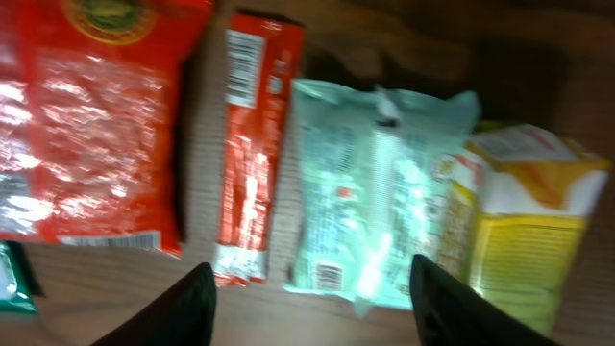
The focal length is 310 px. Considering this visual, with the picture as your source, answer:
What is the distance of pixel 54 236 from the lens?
0.148 meters

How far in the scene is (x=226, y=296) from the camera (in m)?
0.211

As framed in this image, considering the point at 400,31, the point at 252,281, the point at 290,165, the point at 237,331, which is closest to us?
the point at 400,31

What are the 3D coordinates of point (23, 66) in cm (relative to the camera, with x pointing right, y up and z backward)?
(-10.6, 3.9, -11.6)

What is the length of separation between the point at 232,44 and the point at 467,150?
0.113 metres

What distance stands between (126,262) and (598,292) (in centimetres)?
29.7

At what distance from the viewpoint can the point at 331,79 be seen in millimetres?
153

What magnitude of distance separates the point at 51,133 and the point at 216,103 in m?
0.071

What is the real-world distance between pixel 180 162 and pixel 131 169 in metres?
0.034

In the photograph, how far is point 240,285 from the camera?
20.4 cm

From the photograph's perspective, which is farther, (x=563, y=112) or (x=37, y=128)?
(x=563, y=112)

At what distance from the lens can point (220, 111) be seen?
0.163 metres

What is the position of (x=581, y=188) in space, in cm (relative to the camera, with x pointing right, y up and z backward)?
(9.8, -0.6, -10.9)

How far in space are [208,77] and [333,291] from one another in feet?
0.442

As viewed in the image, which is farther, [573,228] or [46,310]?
[46,310]

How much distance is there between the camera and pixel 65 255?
0.681 feet

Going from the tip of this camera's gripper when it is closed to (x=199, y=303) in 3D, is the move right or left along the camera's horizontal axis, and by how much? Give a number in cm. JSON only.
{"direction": "left", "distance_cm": 2.6}

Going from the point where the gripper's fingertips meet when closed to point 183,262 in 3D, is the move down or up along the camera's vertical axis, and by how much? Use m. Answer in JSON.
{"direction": "down", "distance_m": 0.025}

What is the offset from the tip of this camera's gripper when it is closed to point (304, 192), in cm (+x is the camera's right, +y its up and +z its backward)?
(0.0, 2.5, -5.7)

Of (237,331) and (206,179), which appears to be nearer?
(206,179)

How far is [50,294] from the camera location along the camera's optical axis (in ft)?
0.729

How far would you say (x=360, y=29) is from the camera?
144 mm

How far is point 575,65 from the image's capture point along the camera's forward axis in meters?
0.143

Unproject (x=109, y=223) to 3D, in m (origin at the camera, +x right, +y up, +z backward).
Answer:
(-0.096, -0.025, -0.151)

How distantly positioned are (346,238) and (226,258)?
77mm

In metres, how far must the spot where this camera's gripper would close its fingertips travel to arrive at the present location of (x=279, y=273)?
0.111

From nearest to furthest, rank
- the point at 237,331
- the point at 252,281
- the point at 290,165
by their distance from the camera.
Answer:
the point at 290,165
the point at 252,281
the point at 237,331
